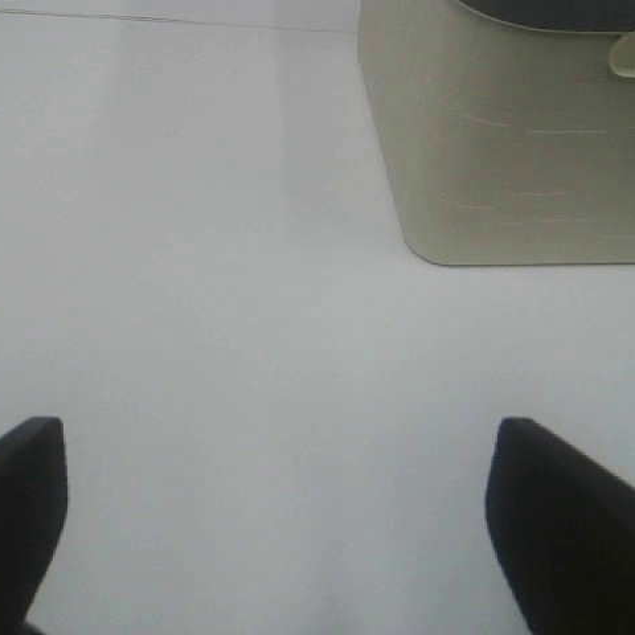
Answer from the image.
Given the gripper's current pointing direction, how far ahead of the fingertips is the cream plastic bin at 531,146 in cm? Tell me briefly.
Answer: 29.8 cm ahead.
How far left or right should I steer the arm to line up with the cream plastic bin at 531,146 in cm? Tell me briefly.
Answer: 15.6 cm right, more or less.
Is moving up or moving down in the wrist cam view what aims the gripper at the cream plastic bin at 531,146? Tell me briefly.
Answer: Up in the wrist-cam view.
